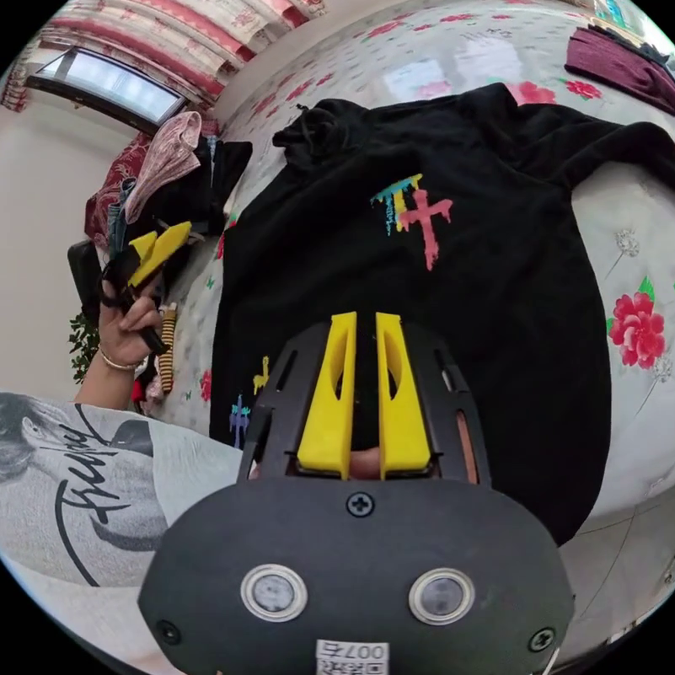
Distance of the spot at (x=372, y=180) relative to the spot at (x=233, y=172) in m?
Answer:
It's about 0.606 m.
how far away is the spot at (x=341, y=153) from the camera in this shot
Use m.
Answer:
Depth: 0.374 m.
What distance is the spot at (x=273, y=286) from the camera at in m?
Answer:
Roughly 0.406 m from the viewpoint.
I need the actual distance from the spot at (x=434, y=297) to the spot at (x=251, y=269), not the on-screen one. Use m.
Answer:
It's about 0.339 m.
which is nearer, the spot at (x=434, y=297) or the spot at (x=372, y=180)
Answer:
I'd say the spot at (x=434, y=297).
